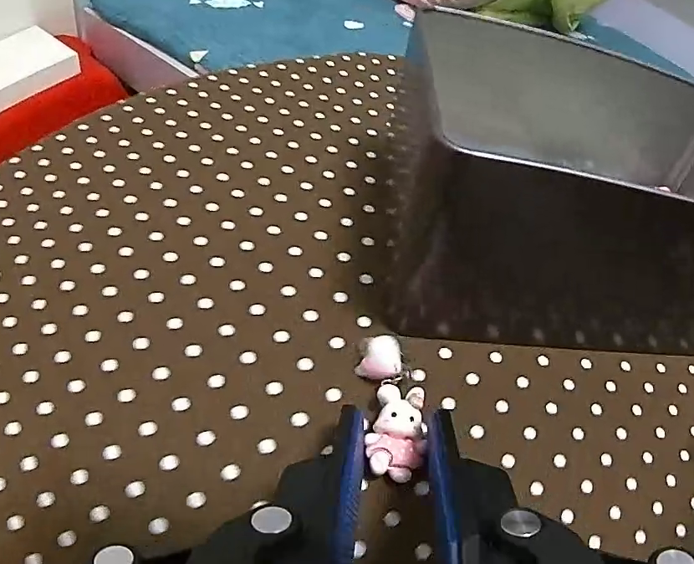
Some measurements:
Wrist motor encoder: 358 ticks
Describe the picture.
A gripper with two blue-lined jaws is around a small pink and white bunny charm on a brown surface with white polka dots, next to an open metal box.
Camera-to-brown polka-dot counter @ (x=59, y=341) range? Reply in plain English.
Approximately 13.9 cm.
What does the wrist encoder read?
358 ticks
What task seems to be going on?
picking up a small charm, perhaps to put it in the box
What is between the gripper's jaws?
a small pink and white bunny charm
